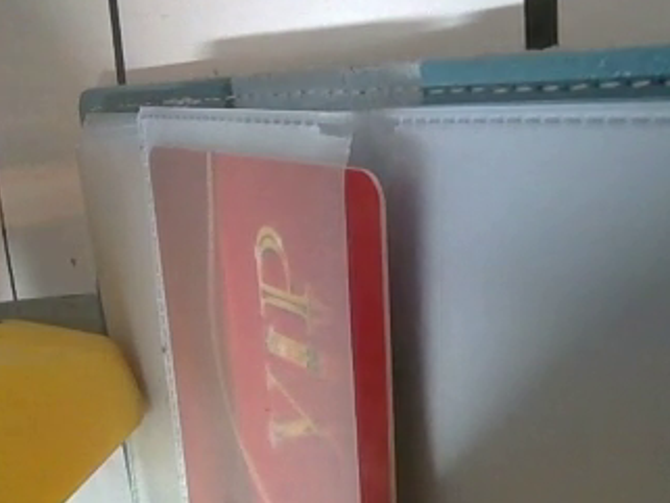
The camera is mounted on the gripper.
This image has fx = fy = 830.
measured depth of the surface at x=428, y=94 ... 84mm
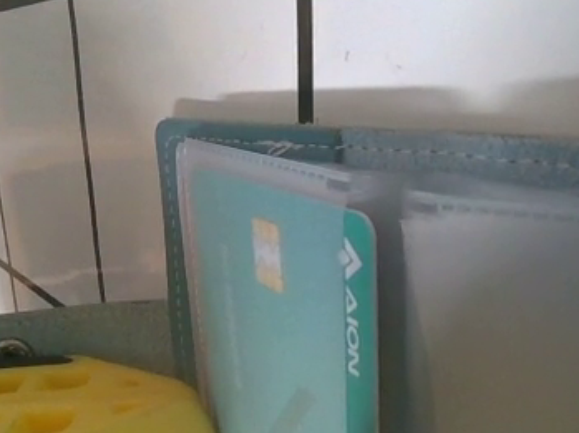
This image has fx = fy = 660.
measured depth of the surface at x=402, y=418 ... 85mm
